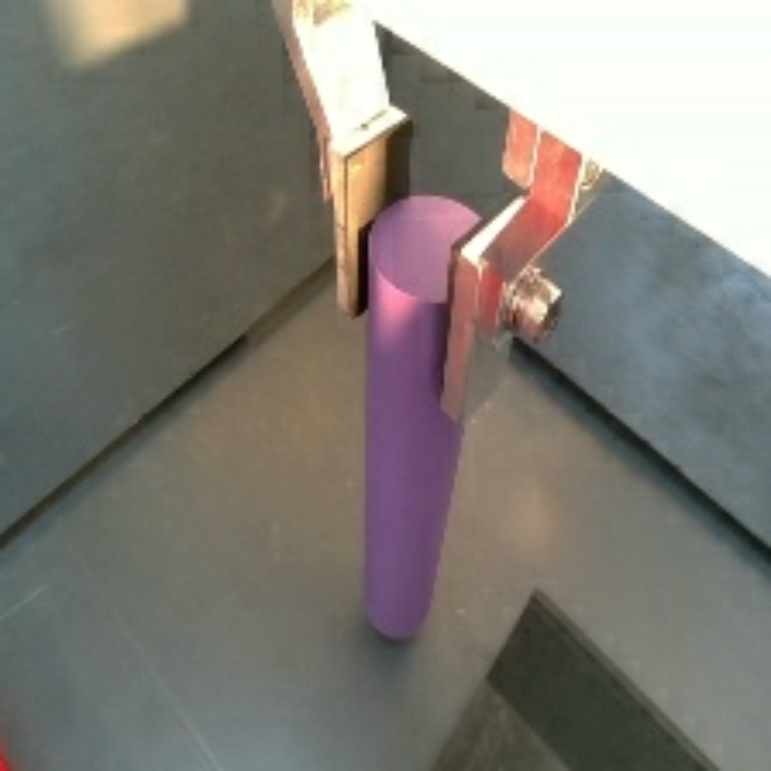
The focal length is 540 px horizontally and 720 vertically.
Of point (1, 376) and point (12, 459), point (1, 376) is higher.
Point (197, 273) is three centimetres above the tabletop.
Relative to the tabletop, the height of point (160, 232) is five centimetres.
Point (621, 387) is two centimetres above the tabletop.
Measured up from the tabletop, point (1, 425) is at three centimetres.
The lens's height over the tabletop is twenty-five centimetres.
